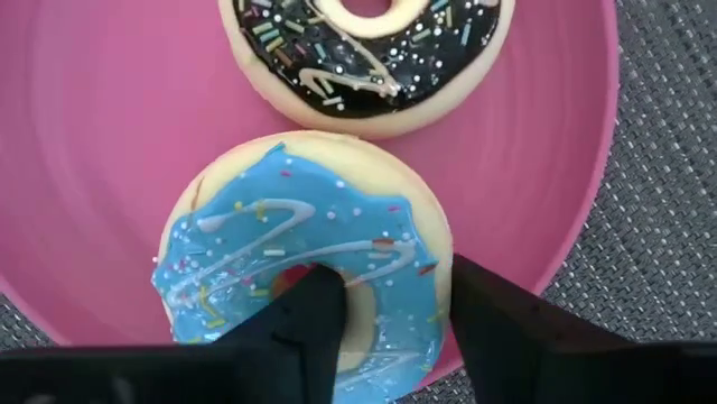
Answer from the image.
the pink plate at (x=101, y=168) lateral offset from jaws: Left: 10 cm.
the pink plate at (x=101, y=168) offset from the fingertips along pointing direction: 2 cm.
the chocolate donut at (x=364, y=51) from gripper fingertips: 6 cm.
